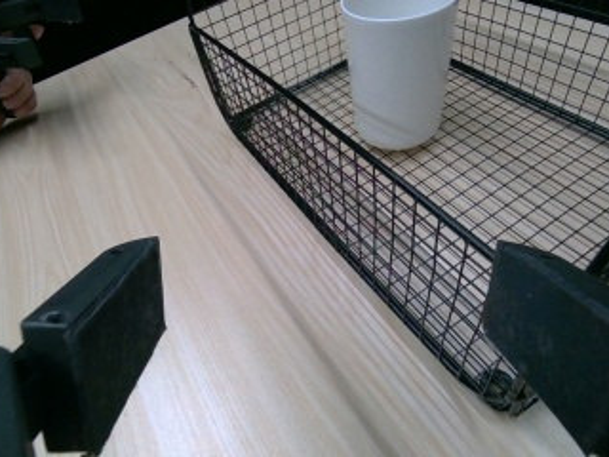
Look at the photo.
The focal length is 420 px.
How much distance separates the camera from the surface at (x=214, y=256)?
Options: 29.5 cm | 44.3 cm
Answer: 29.5 cm
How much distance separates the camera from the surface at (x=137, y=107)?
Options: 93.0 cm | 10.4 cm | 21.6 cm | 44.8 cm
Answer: 44.8 cm
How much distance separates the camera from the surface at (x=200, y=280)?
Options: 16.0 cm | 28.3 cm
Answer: 28.3 cm
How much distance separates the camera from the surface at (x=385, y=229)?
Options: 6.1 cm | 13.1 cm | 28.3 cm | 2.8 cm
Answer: 28.3 cm
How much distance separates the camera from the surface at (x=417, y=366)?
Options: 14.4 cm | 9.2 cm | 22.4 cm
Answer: 22.4 cm
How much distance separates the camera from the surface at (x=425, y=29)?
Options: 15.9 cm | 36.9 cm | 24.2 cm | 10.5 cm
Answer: 24.2 cm
